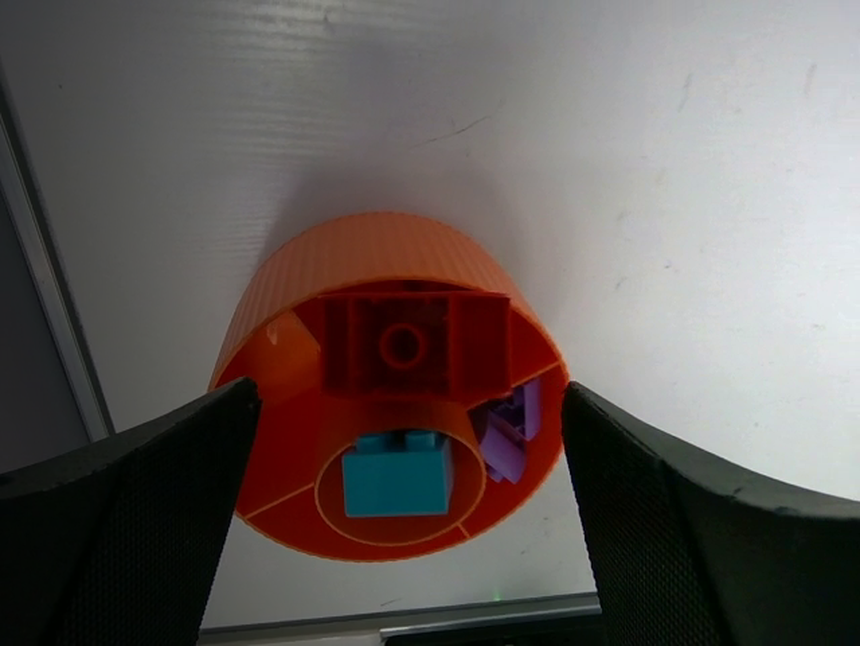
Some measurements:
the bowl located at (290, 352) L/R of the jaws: left
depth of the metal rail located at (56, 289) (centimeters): 26.4
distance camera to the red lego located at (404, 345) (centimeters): 15.6
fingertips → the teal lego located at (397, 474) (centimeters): 3.0
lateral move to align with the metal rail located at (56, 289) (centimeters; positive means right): -18.5
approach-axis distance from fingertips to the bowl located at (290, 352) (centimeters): 7.9
